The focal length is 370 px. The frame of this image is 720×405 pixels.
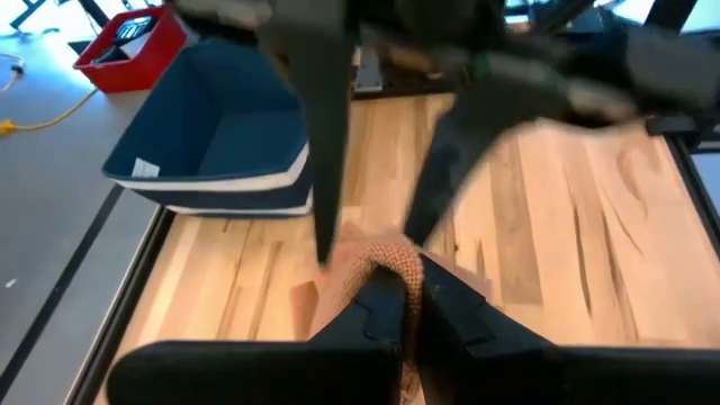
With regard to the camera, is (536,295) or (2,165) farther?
(2,165)

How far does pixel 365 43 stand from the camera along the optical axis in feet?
0.41

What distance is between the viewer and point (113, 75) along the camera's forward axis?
238.7 cm

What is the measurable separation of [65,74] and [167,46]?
810mm

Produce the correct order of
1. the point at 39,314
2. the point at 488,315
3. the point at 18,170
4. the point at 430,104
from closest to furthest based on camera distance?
the point at 488,315
the point at 430,104
the point at 39,314
the point at 18,170

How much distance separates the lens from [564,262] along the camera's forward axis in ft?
1.40

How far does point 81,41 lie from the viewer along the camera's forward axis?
9.127ft

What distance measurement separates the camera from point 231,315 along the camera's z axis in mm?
478

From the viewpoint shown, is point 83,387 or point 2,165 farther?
point 2,165

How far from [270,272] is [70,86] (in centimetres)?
295.5

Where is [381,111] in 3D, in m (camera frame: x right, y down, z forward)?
(0.032, -0.162, 0.624)

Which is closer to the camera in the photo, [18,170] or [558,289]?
[558,289]

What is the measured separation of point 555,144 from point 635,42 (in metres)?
0.46

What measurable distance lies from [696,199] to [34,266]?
2272 mm

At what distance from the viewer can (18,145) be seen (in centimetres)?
224.0

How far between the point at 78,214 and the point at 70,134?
2.461 feet

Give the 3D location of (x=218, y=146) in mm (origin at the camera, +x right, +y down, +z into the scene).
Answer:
(-264, -110, 664)

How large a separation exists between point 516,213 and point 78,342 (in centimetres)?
164.5

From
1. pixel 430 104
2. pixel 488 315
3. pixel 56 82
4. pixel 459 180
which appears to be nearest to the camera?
pixel 488 315

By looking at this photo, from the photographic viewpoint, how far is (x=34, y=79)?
2.69 meters

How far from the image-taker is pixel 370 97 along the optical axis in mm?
649

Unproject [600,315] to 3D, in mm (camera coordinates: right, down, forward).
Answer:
(255, 117, 388)

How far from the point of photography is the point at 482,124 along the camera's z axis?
11.7 centimetres
